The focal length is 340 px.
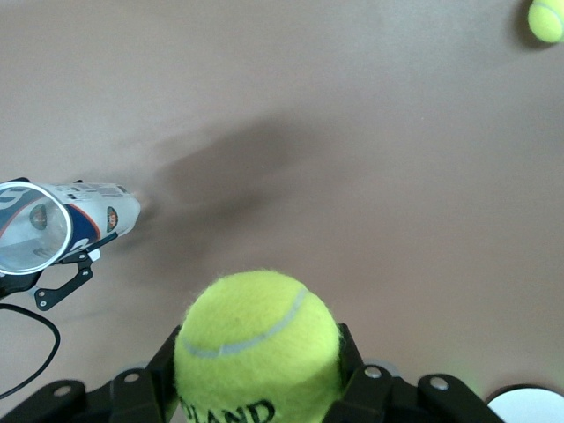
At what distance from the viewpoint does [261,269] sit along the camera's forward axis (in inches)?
22.49

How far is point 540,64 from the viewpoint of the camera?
0.410 meters

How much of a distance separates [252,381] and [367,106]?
42.1 cm

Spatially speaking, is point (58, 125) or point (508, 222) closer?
point (508, 222)

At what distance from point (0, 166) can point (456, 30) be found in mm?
723

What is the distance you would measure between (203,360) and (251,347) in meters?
0.017

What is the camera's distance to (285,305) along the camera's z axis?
11.7 centimetres

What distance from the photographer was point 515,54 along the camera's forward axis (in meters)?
0.410

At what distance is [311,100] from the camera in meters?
0.464

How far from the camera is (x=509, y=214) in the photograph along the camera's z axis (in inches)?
18.92

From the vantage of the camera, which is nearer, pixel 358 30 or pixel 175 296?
pixel 358 30

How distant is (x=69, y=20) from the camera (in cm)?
47.0

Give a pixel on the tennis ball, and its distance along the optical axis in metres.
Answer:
(256, 346), 0.107 metres

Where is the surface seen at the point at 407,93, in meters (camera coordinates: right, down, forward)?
(0.161, -0.156, 0.444)

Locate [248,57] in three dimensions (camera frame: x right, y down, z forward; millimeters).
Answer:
(-48, -208, 455)

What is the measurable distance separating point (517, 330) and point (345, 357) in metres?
0.568

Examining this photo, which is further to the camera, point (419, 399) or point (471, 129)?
point (471, 129)

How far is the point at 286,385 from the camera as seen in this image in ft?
0.341
